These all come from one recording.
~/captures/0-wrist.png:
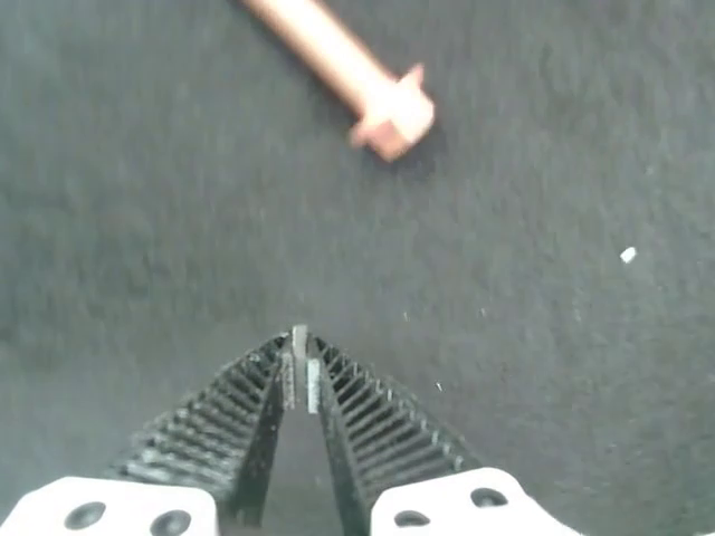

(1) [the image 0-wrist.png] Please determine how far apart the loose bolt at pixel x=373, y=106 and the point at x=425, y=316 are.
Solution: 5.9 centimeters
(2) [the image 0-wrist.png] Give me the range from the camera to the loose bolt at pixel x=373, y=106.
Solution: 11.0 centimeters
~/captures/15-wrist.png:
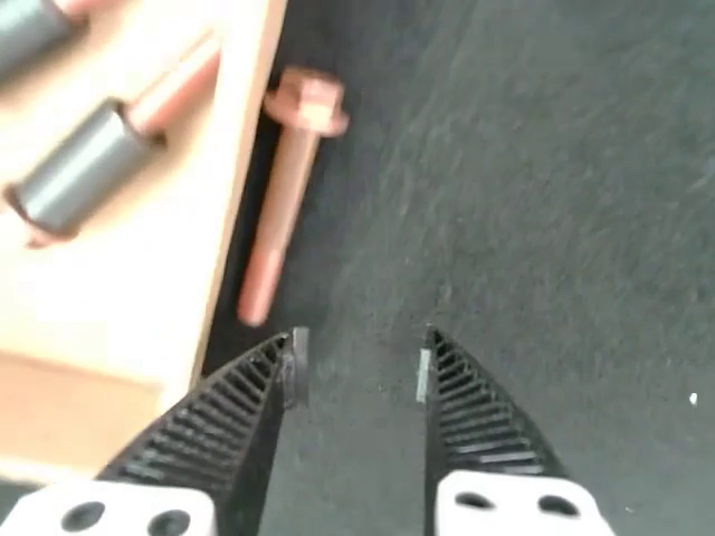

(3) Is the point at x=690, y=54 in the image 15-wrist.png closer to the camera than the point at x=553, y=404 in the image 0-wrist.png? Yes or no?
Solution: Yes
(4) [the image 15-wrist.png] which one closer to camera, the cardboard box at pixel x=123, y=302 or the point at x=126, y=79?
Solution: The point at x=126, y=79
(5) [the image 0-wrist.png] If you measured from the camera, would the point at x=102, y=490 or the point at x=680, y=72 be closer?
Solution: The point at x=102, y=490
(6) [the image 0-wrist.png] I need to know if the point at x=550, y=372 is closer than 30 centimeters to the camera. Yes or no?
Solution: Yes
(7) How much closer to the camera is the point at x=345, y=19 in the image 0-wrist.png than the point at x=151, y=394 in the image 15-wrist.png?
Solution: 6.1 centimeters
